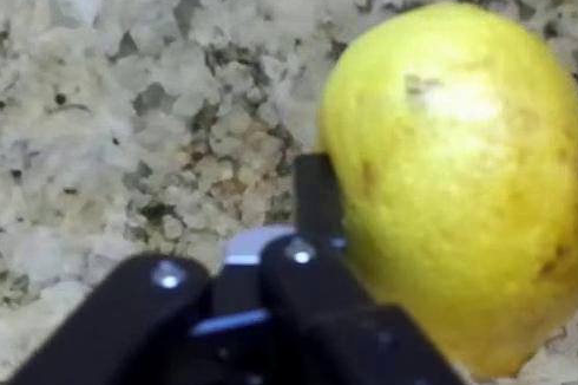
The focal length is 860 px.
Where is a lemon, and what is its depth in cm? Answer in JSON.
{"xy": [455, 129], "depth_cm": 14.1}
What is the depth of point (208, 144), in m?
0.233
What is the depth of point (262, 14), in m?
0.222
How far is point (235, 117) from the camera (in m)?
0.231
